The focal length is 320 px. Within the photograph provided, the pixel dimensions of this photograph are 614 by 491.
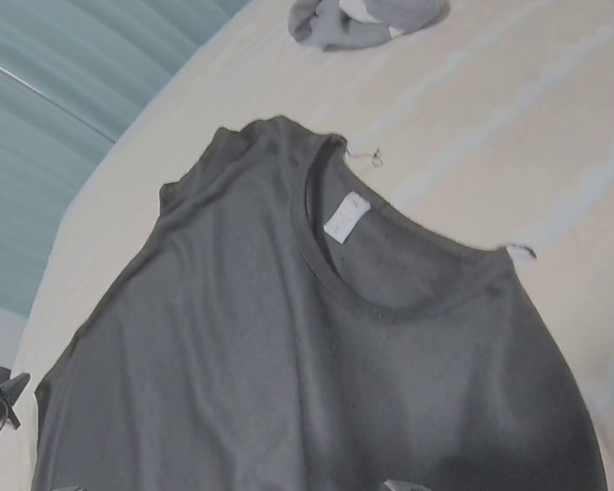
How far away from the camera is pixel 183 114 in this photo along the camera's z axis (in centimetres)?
63.8

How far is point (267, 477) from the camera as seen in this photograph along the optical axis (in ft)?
0.484

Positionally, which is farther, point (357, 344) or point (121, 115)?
point (121, 115)

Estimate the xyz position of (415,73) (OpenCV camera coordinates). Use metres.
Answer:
(0.098, -0.152, 0.279)

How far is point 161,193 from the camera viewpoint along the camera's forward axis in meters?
0.412

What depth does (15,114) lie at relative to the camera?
110.9 cm

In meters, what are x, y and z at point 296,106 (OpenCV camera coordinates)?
(-0.007, -0.154, 0.359)

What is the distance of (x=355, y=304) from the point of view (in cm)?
18.9

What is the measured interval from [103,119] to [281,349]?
5.275 feet

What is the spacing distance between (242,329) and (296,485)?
117mm

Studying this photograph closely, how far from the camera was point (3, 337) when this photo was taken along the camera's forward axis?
61.34 inches

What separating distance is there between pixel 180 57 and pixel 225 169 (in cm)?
128.5

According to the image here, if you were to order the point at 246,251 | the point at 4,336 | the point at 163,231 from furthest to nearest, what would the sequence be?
the point at 4,336, the point at 163,231, the point at 246,251

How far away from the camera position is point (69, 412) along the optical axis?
30.5cm

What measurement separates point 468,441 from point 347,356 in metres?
0.076

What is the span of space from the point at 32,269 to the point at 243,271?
2.216m

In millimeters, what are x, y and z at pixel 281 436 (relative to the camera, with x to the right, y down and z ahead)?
(-11, 107, 160)

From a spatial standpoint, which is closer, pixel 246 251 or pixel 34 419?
pixel 246 251

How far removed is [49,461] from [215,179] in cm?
44.5

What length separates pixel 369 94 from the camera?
297mm

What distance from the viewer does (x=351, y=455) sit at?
0.446 ft

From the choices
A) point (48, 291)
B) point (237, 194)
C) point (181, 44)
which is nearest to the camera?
point (237, 194)

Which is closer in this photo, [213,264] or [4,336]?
[213,264]
